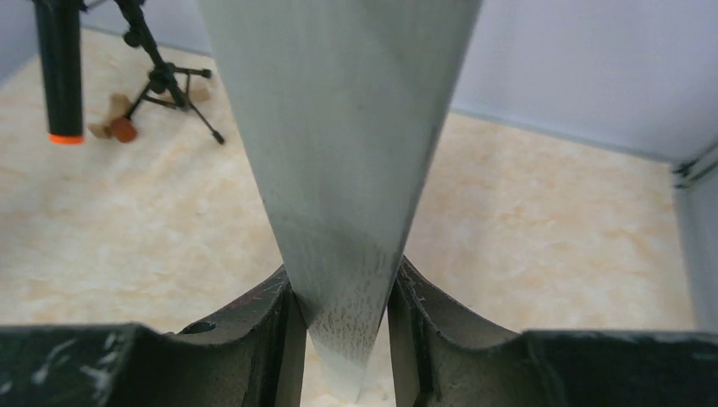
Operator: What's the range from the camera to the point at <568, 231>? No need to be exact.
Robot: 50 centimeters
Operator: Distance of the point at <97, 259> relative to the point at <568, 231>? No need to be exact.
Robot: 63 centimeters
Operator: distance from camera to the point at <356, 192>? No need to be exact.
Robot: 7 centimeters
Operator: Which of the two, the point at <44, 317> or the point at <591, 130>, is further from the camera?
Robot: the point at <591, 130>
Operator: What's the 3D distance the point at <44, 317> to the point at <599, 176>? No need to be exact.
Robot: 77 centimeters
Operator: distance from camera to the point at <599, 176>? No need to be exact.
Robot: 56 centimeters
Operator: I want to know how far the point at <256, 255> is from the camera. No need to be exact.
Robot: 47 centimeters
